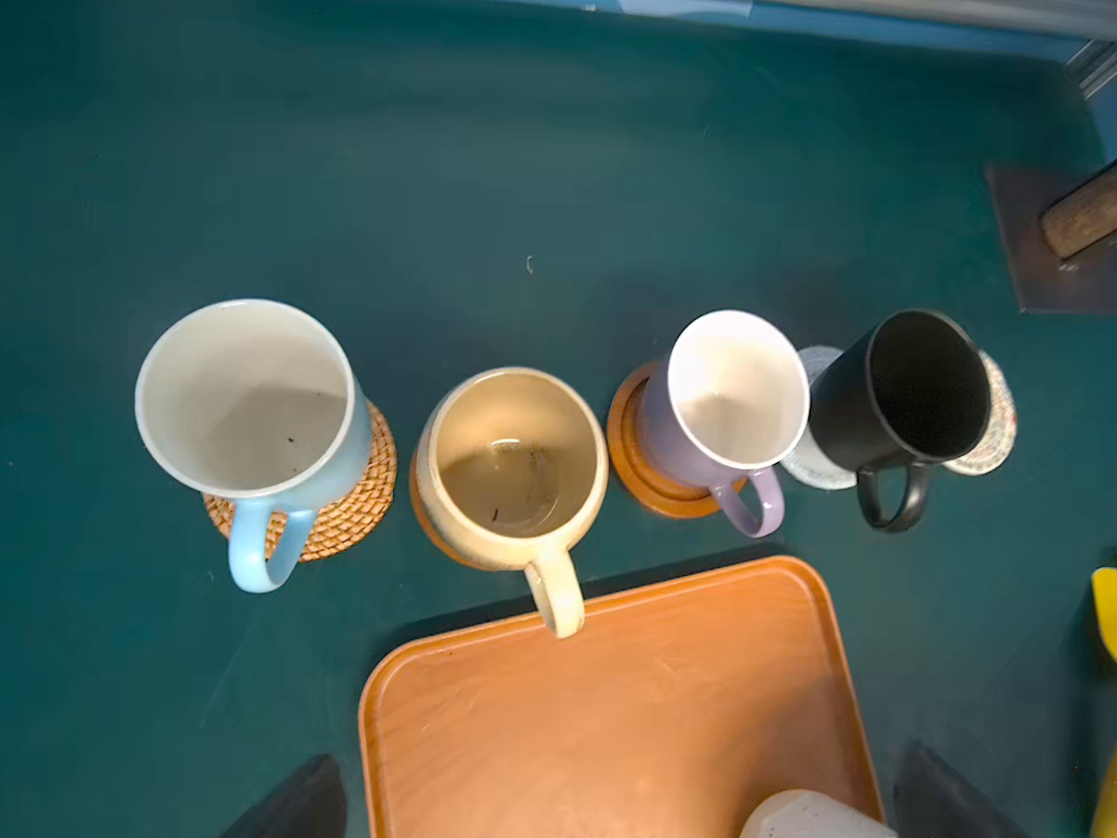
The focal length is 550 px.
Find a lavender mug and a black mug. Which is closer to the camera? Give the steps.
Lavender mug: pixel (752, 383), depth ≈ 34.2 cm
Black mug: pixel (895, 377), depth ≈ 37.8 cm
Depths: 34.2 < 37.8
Closer: lavender mug
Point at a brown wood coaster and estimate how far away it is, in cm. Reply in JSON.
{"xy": [349, 517], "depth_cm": 32.6}
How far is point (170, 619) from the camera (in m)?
0.300
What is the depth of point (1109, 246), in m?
0.485
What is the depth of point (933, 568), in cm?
41.4
